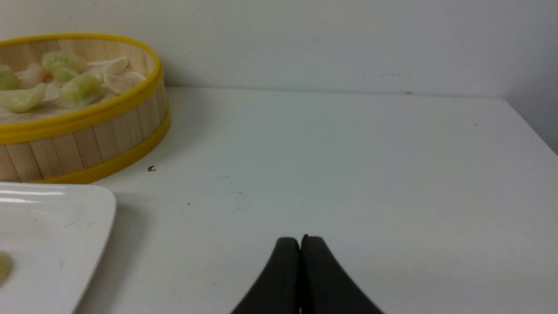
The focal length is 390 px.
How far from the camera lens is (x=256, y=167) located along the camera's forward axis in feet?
1.40

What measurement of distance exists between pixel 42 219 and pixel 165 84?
30.6 centimetres

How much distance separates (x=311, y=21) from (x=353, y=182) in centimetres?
24.5

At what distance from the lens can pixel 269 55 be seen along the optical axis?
0.56 m

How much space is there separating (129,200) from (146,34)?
0.917 feet

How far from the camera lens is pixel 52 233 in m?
0.33

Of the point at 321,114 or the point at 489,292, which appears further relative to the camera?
the point at 321,114

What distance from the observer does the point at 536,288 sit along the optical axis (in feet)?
1.00

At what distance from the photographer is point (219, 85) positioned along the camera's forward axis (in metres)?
0.59

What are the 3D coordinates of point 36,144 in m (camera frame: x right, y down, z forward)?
(-0.220, -0.017, 0.349)

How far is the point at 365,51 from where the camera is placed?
55.2cm

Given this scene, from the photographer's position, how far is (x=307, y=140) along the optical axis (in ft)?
1.56

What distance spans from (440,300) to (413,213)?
0.10 metres

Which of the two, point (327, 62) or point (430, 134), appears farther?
point (327, 62)

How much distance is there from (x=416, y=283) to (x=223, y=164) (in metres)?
0.23

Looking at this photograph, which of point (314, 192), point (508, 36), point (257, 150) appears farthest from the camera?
point (508, 36)

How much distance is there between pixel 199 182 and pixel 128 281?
12.8 cm

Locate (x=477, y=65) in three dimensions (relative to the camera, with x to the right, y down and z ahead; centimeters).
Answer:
(26.6, -13.9, 55.7)

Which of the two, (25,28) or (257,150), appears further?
(25,28)

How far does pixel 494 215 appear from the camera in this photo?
37.5 cm

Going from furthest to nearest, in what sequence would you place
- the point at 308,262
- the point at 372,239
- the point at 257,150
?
the point at 257,150 → the point at 372,239 → the point at 308,262

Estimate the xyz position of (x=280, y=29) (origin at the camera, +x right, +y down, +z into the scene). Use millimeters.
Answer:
(-9, -183, 537)

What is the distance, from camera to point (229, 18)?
0.53 m
